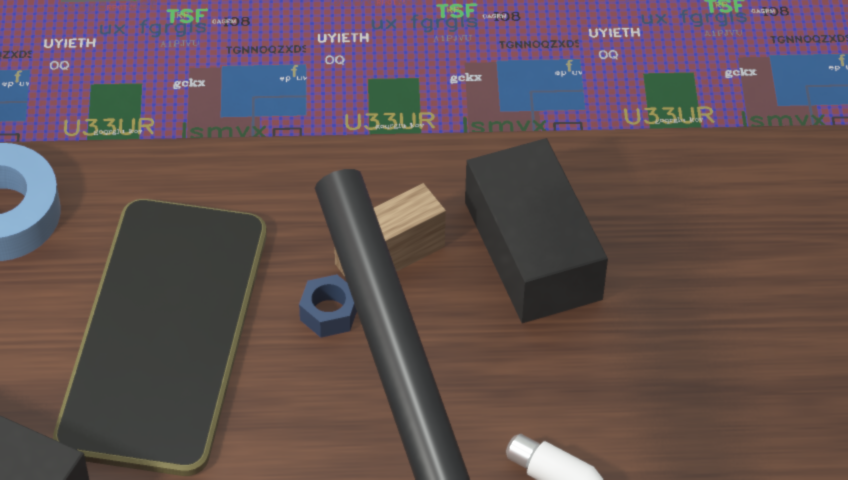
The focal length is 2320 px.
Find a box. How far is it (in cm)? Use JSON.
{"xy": [535, 230], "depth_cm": 112.8}
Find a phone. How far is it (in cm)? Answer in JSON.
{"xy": [162, 337], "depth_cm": 112.1}
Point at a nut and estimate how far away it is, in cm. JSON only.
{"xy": [327, 319], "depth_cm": 112.2}
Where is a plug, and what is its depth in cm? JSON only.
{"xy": [548, 461], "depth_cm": 107.1}
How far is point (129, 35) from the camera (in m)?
2.396
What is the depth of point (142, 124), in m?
2.324
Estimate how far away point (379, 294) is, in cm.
98.3
